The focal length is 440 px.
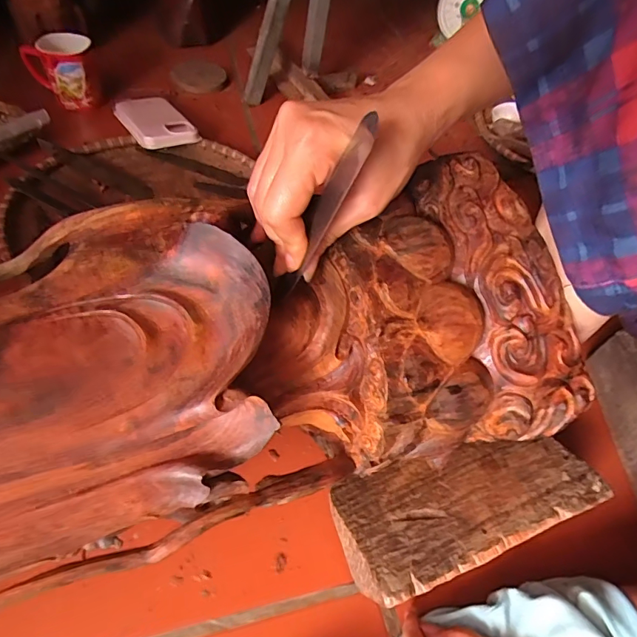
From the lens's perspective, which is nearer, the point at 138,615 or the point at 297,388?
the point at 297,388

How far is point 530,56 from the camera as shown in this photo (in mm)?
223

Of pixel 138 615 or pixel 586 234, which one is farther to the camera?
pixel 138 615

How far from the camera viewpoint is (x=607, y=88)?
0.728 feet

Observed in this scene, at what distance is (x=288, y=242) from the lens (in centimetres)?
24.4

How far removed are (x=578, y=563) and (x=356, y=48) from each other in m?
1.141

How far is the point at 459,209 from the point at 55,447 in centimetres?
28.6

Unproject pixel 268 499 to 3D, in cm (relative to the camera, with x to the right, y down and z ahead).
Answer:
(-3.0, 11.1, 26.7)

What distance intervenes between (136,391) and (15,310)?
3.40 inches

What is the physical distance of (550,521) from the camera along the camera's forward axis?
318 mm

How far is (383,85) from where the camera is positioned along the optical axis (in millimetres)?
887

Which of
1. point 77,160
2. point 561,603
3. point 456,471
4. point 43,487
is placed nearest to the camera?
point 43,487

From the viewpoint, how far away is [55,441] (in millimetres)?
208

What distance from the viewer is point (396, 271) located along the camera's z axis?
0.896ft

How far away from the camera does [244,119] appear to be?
779 mm

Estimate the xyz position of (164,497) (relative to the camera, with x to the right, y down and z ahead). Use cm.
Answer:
(-8.3, 9.6, 23.3)

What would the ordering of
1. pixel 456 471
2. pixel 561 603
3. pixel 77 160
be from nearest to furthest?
pixel 561 603 < pixel 456 471 < pixel 77 160

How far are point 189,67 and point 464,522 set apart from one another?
0.872 meters

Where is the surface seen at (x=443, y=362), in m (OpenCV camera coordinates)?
(0.079, 0.028, 0.278)

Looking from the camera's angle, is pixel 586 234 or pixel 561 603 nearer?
pixel 586 234

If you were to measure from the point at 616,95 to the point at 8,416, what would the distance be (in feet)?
1.092

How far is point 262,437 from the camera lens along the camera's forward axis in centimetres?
23.3

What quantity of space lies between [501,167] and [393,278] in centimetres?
54.0
